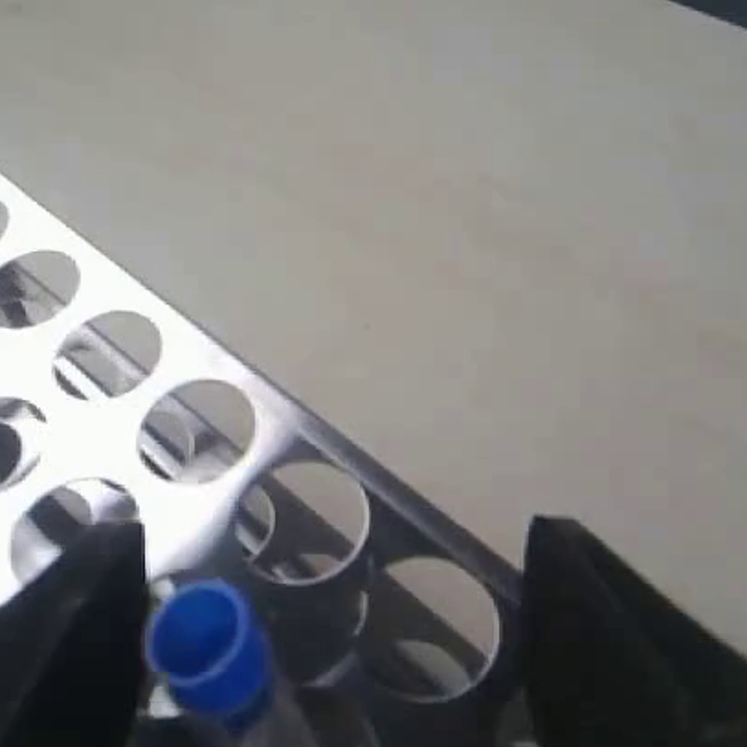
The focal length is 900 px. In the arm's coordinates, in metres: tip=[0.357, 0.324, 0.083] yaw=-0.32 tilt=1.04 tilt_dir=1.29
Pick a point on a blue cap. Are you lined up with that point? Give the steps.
Blue cap: pixel (204, 645)
Where the gripper would land if it went straight down: (343, 635)
Error right in the image ≈ -0.015 m
Error up in the image ≈ -0.013 m
Image right, in the arm's axes = (cos(yaw), sin(yaw)) = (cos(-0.32), sin(-0.32)) = (0.949, -0.315)
Image up, in the arm's axes = (-sin(yaw), cos(yaw)) = (0.315, 0.949)
Move = error right × image right + error up × image up = -0.015 × (0.949, -0.315) + (-0.013) × (0.315, 0.949) = (-0.018, -0.008) m
New position = tip + move = (0.357, 0.324) + (-0.018, -0.008) = (0.339, 0.316) m
Length of the move = √((-0.018)² + (-0.008)²) = 0.01970 m
Lined up (within 0.02 m)? 0.01970 < 0.02, so yes
